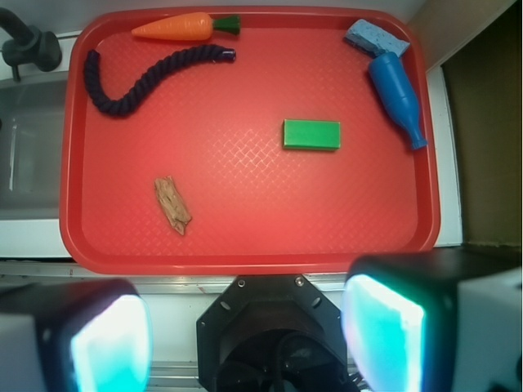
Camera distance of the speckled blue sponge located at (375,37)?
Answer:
29.5 cm
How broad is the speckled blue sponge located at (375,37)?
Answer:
2.9 cm
